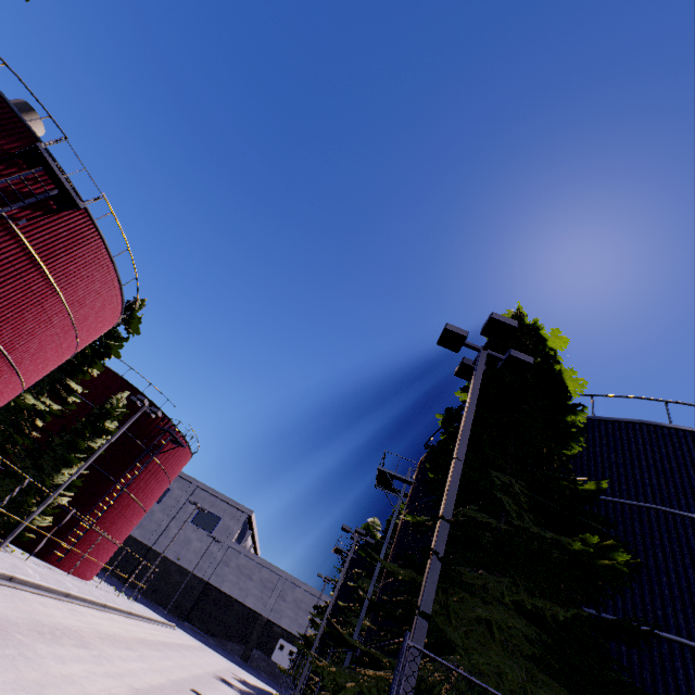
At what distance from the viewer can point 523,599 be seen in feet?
19.5

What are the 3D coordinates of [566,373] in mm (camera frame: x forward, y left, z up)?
(9625, -6061, -707)

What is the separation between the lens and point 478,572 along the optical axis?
7.30 meters

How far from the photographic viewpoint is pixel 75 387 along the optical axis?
80.8ft

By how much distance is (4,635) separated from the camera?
339 inches

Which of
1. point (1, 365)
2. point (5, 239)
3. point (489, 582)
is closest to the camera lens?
point (489, 582)

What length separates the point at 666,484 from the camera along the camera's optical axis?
394 inches

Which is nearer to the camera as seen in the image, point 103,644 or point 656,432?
point 656,432

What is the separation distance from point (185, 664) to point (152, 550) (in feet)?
129

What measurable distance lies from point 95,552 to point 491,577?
32.8 metres

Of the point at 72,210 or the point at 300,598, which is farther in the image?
the point at 300,598

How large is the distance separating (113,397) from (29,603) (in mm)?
15355

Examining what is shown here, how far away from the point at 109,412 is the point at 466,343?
26.1 meters

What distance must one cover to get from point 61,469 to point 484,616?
27178 mm

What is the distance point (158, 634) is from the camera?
24.5 meters

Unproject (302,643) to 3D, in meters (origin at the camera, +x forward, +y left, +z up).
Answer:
(33.94, 4.40, -28.90)

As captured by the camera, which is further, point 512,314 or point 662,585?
point 512,314

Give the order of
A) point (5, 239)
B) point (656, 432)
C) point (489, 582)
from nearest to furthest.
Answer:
1. point (489, 582)
2. point (656, 432)
3. point (5, 239)

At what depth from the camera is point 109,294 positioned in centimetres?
1927

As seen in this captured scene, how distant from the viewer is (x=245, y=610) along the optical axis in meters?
51.8

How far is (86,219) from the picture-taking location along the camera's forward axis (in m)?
16.5

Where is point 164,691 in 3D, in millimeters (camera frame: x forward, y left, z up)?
(12281, 6467, -12147)

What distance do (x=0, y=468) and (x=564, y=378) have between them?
3319 cm
